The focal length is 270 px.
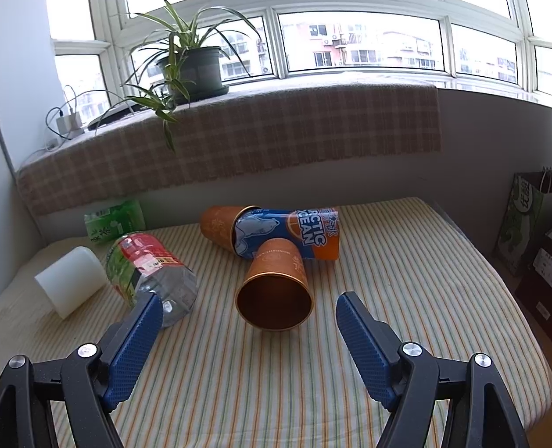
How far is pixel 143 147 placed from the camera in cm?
41.6

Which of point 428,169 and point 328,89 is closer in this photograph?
point 328,89

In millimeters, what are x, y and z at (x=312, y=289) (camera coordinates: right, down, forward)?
(41, 73, 296)

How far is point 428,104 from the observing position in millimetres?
390

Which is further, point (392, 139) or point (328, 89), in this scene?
point (392, 139)

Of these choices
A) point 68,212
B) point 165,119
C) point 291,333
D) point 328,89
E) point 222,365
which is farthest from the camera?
point 68,212

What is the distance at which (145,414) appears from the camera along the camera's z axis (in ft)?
0.573

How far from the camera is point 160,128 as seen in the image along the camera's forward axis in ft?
1.324

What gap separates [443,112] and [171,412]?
0.589 meters

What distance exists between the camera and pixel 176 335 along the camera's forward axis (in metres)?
0.255

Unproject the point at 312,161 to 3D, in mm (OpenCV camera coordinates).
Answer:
(63, -106, 450)

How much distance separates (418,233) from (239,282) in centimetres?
25.6

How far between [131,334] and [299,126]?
0.401 meters

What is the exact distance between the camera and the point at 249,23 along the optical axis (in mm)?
343

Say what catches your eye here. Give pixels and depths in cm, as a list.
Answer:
- orange cup (275, 287): 27.5 cm
- table (299, 414): 17.6 cm
- potted plant (191, 72): 47.2 cm

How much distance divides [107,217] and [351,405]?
0.460 m

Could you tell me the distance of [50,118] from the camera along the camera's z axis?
0.513 metres

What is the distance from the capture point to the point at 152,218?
485mm
